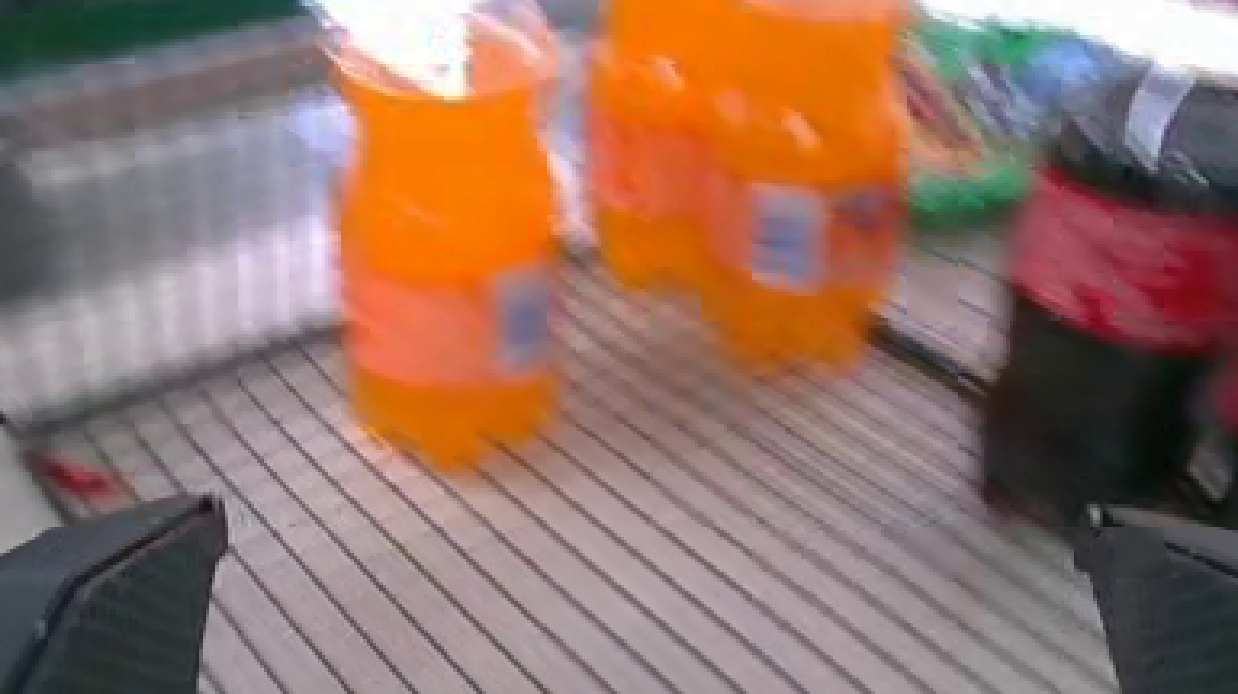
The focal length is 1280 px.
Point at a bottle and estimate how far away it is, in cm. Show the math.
Position in the image: (442, 49)
Opposite edges: (346, 175), (548, 162)
Size in the image = √((548 − 346)² + (175 − 162)²) = 202 px
Real size ≈ 5.4 cm
Depth = focal length × real size / size in the image = 1280 × 5.4 / 202 = 34.2 cm
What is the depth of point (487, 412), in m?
0.364
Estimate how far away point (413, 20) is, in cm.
31.1
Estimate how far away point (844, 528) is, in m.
0.345
